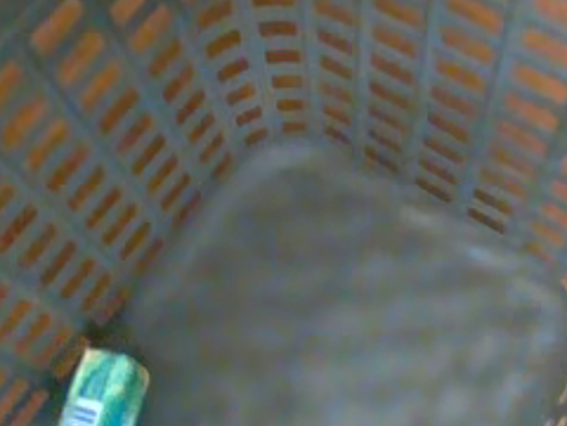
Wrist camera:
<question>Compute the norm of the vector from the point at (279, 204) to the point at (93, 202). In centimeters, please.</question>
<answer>Roughly 13.8 centimeters in a straight line.</answer>
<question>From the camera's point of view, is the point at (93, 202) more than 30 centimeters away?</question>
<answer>yes</answer>
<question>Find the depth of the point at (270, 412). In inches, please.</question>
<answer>Roughly 17.4 inches.</answer>
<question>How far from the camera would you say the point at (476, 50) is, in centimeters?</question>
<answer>It's roughly 32.6 centimeters from the lens.</answer>
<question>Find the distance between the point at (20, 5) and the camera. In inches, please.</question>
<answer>It's 11.0 inches away.</answer>
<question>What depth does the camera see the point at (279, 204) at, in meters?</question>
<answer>The camera is 0.487 meters from the point at (279, 204).</answer>
